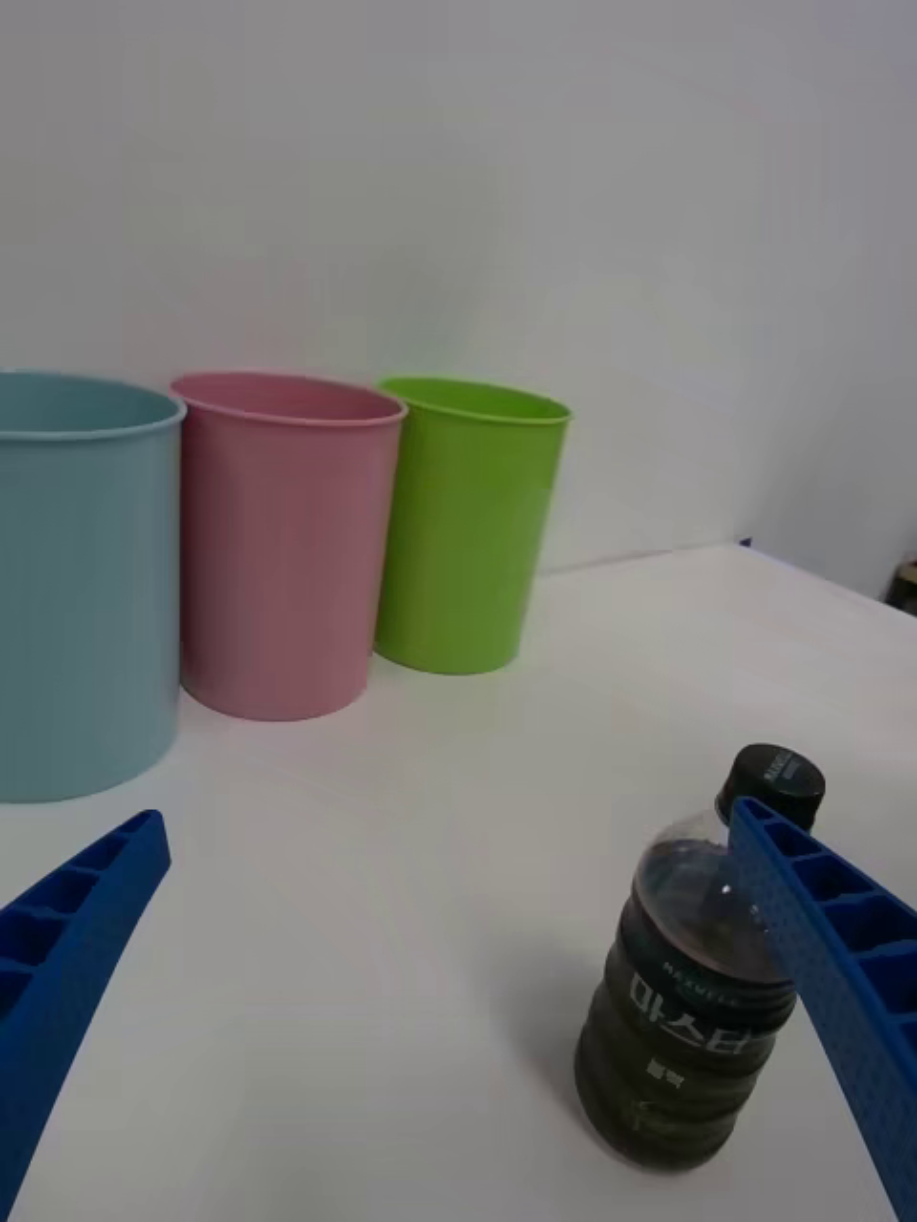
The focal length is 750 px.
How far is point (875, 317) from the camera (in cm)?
105.1
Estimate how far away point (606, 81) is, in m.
0.640
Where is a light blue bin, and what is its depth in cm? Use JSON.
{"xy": [86, 493], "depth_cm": 37.7}
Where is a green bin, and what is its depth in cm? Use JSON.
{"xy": [472, 485], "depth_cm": 56.9}
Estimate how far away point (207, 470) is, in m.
0.472
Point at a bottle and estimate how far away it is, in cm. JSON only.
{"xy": [688, 999], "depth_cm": 26.2}
